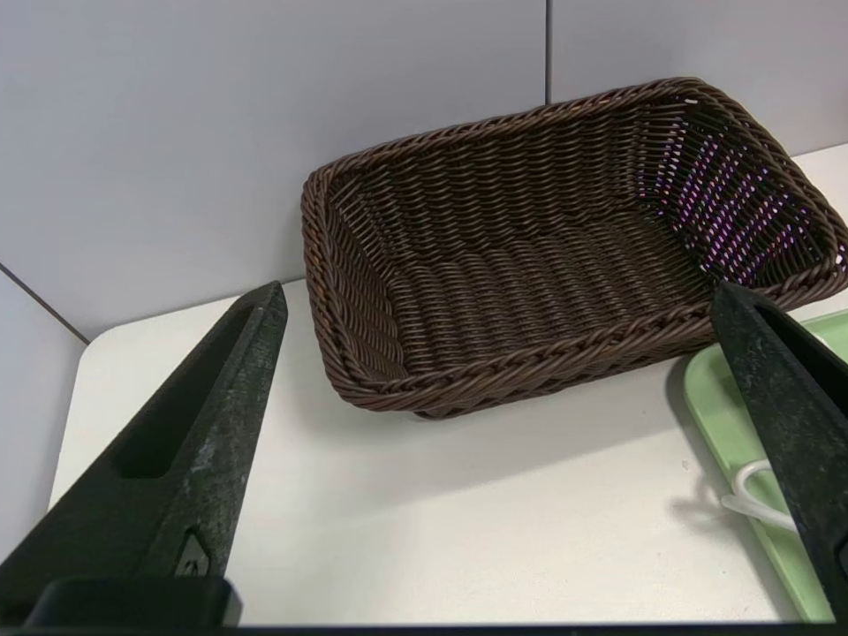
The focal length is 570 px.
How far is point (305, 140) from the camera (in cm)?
38.0
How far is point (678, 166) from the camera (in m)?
0.423
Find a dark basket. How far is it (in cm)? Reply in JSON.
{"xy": [508, 362], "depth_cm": 28.7}
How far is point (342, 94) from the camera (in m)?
0.360
